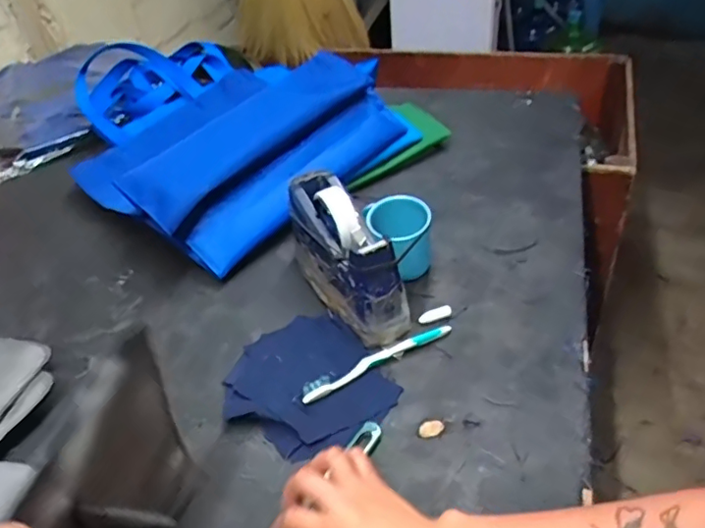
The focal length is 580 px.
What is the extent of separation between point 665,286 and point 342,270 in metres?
1.517

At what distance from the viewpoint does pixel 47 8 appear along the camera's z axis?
127.4cm

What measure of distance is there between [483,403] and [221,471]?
25.7 centimetres

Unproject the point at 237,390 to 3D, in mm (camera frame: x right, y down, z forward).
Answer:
(-119, 130, 593)

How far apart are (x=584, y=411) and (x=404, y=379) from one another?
17.5 centimetres

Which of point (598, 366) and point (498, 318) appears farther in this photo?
point (598, 366)

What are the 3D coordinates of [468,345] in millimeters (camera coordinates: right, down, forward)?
(124, 88, 615)

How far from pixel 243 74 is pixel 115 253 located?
43.2 centimetres

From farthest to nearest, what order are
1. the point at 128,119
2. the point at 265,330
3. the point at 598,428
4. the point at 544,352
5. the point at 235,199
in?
1. the point at 598,428
2. the point at 128,119
3. the point at 235,199
4. the point at 265,330
5. the point at 544,352

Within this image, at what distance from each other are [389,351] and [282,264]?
0.710 feet

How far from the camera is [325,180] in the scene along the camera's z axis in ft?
2.279

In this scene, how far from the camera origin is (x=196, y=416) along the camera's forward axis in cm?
58.0

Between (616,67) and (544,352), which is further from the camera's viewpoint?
(616,67)

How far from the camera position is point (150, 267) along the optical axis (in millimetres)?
769

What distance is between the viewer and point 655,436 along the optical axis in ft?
4.537

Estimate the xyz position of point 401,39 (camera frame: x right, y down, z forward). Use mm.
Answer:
(174, -806, 2066)

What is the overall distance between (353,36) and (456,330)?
133.8cm

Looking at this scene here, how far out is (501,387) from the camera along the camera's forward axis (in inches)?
22.73

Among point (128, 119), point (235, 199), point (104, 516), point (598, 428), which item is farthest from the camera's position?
point (598, 428)

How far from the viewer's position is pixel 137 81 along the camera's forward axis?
3.496 ft

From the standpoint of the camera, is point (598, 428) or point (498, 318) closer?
point (498, 318)

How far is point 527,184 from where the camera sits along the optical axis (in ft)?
2.797

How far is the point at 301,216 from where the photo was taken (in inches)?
26.32
